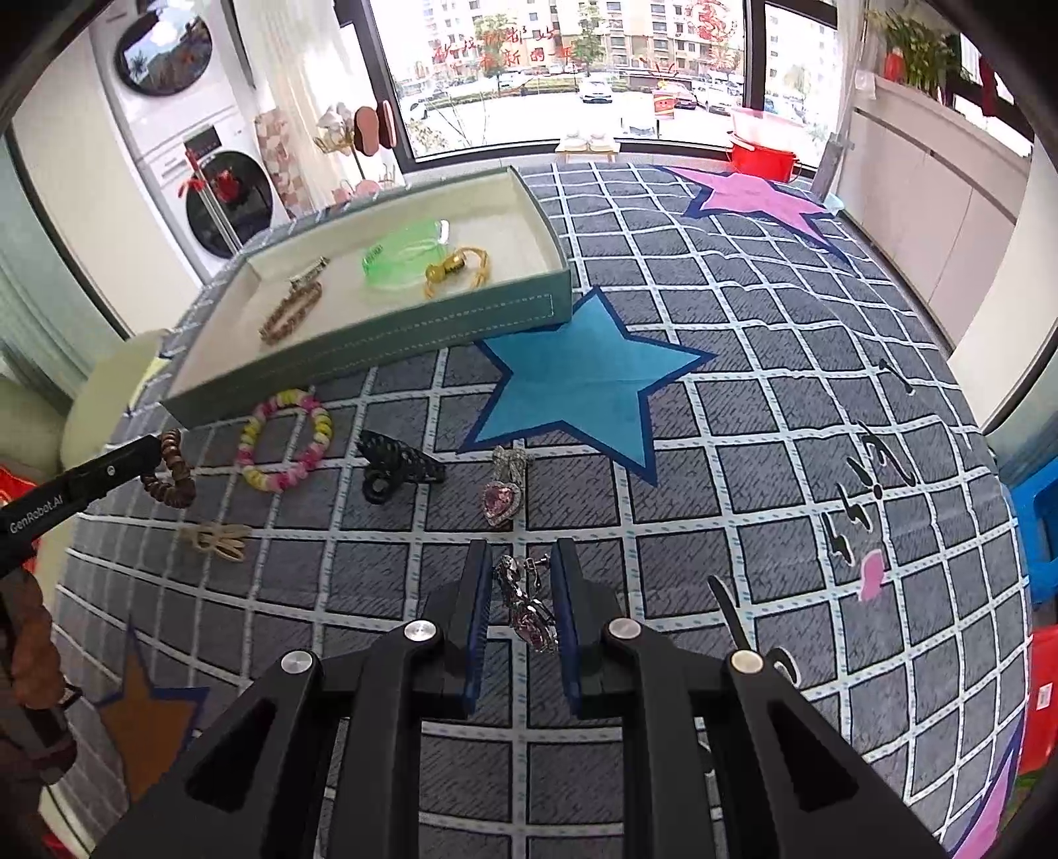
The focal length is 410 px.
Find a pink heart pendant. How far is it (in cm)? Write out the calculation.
Position in the image: (501, 499)
Edges: (501, 482), (501, 523)
Span in the image = 523 - 482 = 41 px
Physical span ≈ 1.7 cm
Depth = focal length * physical span / span in the image = 410 * 1.7 / 41 = 17.0 cm
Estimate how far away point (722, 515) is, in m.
0.151
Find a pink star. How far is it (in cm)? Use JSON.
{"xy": [725, 192], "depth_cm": 31.3}
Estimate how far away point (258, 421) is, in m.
0.214
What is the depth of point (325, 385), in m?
0.226
